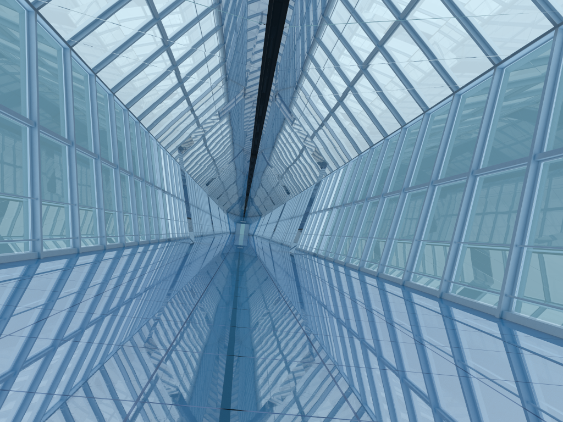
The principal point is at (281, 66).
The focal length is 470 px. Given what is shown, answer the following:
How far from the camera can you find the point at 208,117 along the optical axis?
45.8 feet

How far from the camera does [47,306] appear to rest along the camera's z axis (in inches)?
155

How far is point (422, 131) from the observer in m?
13.2

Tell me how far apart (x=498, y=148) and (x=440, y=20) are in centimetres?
3223

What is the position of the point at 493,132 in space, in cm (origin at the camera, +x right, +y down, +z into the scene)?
(1638, 514, 3588)

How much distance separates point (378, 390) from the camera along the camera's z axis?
258 centimetres

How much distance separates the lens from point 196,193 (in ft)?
134

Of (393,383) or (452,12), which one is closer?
(393,383)

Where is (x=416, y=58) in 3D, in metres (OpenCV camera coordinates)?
(2.51, -0.14, 8.67)

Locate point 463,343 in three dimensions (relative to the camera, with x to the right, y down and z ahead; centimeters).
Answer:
(164, 251, 421)

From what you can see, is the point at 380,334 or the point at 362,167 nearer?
the point at 380,334

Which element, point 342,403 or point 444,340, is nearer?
point 342,403

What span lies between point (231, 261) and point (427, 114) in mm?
6743

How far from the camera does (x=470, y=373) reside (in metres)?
3.17

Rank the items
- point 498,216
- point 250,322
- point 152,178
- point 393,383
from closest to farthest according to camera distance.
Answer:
1. point 393,383
2. point 250,322
3. point 152,178
4. point 498,216

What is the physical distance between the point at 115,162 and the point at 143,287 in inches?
363

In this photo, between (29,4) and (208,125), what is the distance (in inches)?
285

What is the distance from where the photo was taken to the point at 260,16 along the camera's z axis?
6.48m

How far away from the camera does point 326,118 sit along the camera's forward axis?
12882 millimetres

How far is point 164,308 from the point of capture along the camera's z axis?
14.4 ft

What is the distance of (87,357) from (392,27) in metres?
5.73

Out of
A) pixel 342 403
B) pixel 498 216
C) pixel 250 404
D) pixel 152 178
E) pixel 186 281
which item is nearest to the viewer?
pixel 250 404

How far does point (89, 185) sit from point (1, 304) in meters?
24.1
